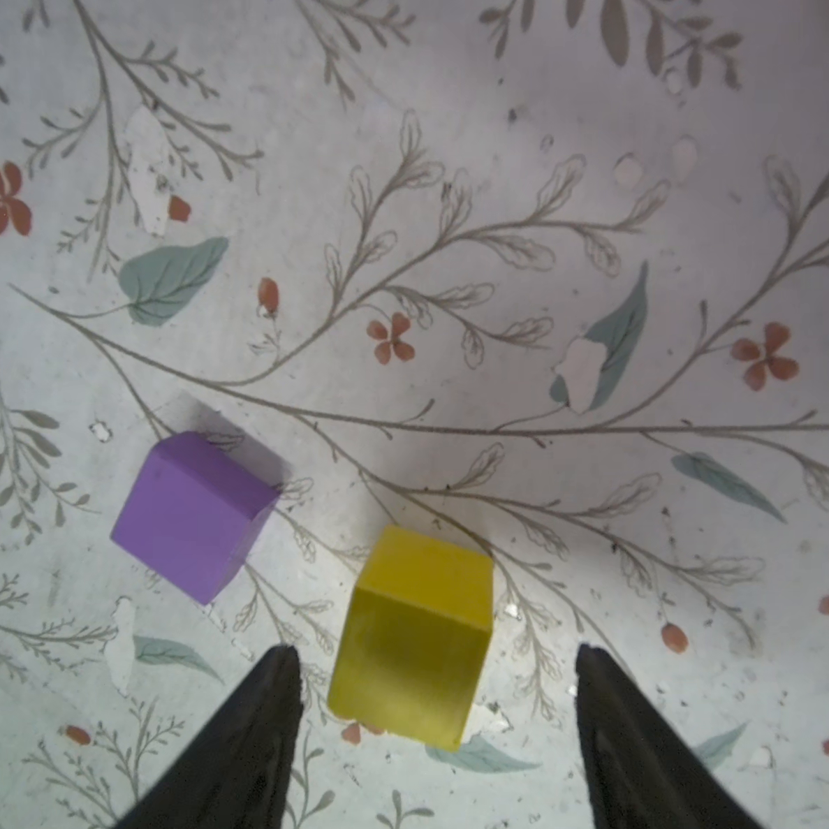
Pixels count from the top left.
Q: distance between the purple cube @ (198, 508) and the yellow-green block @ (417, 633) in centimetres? 6.0 centimeters.
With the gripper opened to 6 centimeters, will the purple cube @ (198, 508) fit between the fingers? Yep.
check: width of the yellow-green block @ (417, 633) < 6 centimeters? Yep.
